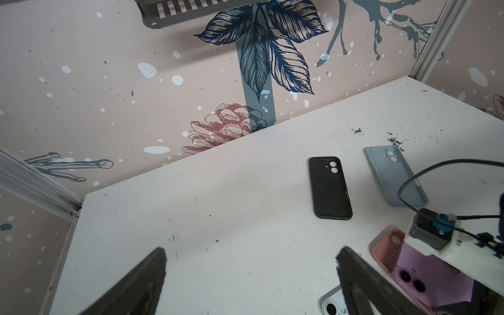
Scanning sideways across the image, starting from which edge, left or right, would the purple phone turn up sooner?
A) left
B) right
B) right
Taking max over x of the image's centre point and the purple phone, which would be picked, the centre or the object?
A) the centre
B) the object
B) the object
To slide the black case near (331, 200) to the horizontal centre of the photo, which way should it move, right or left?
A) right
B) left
B) left
